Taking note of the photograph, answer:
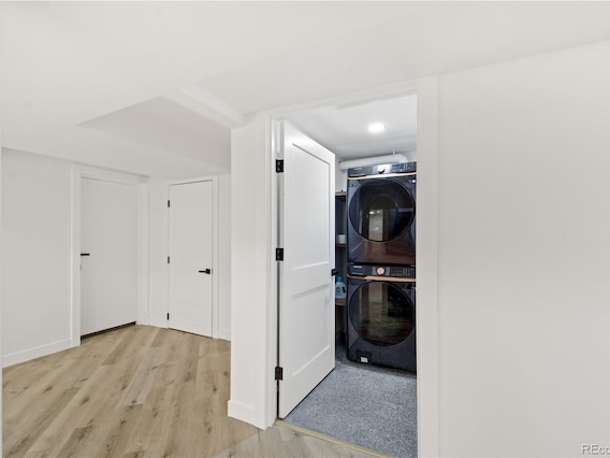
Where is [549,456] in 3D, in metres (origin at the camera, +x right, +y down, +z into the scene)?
(1.00, 0.93, 1.26)

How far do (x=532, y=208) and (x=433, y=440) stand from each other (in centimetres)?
115

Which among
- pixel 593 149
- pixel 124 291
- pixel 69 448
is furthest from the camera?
pixel 124 291

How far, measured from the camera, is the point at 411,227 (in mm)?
2597

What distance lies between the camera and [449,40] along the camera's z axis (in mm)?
1205

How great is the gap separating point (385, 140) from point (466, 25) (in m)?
1.81

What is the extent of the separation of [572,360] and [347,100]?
158 centimetres

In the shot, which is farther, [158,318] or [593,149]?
[158,318]

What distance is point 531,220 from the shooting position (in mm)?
1294

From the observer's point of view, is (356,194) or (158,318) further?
(158,318)

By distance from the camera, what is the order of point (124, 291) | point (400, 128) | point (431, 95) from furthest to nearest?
point (124, 291), point (400, 128), point (431, 95)

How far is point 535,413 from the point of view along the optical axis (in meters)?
1.28

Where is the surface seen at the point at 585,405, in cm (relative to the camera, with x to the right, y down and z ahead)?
(112, 70, 122)

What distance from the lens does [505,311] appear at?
1.33m

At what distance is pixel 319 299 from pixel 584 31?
2.07 metres

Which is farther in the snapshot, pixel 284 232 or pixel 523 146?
pixel 284 232

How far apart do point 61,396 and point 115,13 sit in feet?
8.58

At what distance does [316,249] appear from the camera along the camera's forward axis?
2404mm

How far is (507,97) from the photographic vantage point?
134 cm

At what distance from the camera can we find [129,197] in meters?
3.99

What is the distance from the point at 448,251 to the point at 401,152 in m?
2.10

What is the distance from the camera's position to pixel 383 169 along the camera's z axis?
2679mm

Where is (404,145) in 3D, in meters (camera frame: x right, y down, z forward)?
(0.99, -0.83, 3.07)
